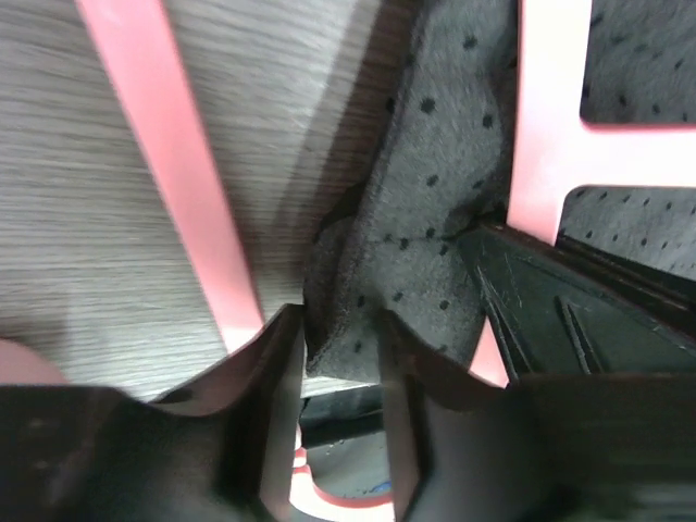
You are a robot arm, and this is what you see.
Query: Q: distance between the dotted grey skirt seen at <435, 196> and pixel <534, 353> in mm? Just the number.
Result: 64
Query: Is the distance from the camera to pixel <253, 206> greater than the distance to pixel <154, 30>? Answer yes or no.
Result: yes
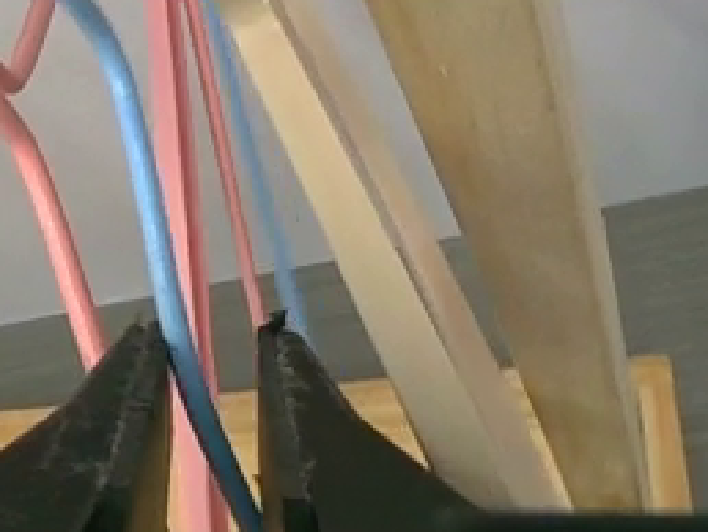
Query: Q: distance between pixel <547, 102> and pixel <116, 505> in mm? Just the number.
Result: 71
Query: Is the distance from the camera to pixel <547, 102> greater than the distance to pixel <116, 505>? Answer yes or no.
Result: yes
